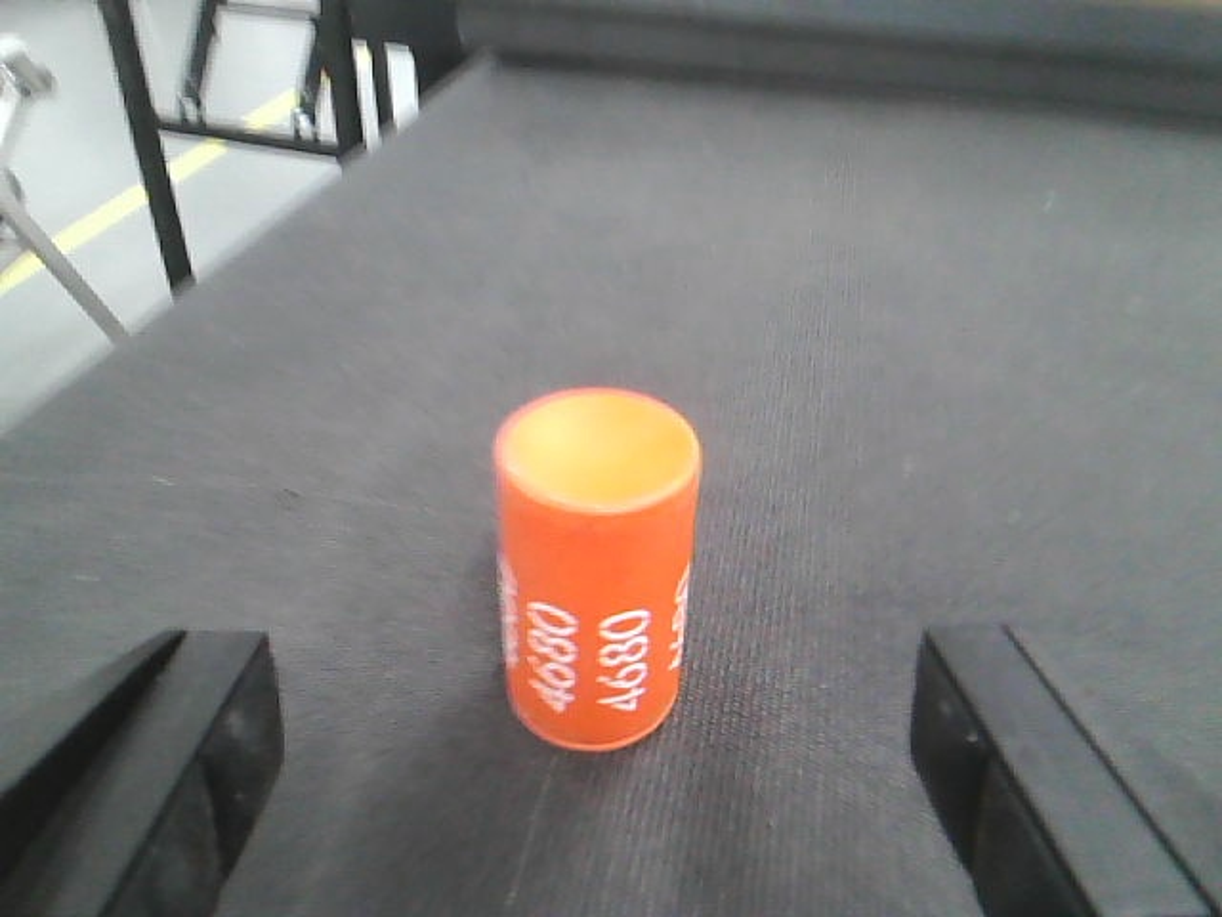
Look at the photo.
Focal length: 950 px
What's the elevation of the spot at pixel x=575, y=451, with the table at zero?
~7.0 cm

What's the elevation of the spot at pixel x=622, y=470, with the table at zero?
~7.4 cm

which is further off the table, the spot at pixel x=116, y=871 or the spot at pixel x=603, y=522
the spot at pixel x=116, y=871

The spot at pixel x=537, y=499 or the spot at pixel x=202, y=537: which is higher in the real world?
the spot at pixel x=537, y=499

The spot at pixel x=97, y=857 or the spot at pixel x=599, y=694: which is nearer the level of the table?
the spot at pixel x=599, y=694

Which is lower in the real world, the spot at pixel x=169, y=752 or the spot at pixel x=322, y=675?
the spot at pixel x=322, y=675

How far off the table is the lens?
~19.5 cm

